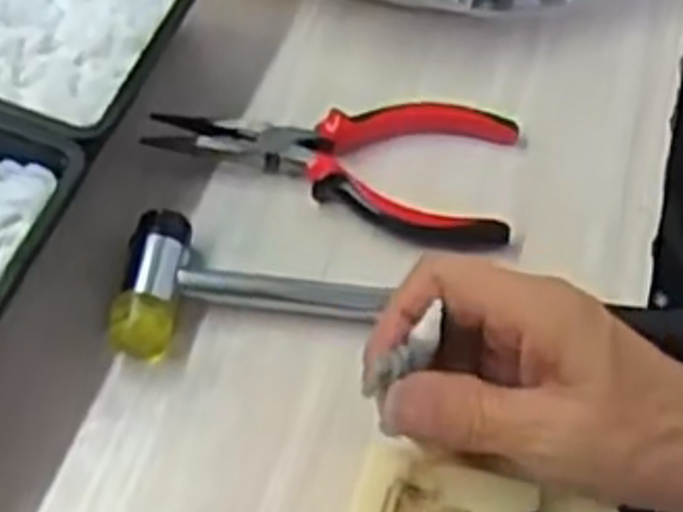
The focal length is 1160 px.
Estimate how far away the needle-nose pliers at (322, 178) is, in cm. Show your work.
Edge pixels: (142, 139), (511, 239)
Real span parallel to the image plane ≈ 16.7 cm
Apparent span = √((511 - 142)² + (239 - 139)²) = 382 px
Distance from the camera = focal length · real span / apparent span = 1160 · 16.7 / 382 = 50.7 cm
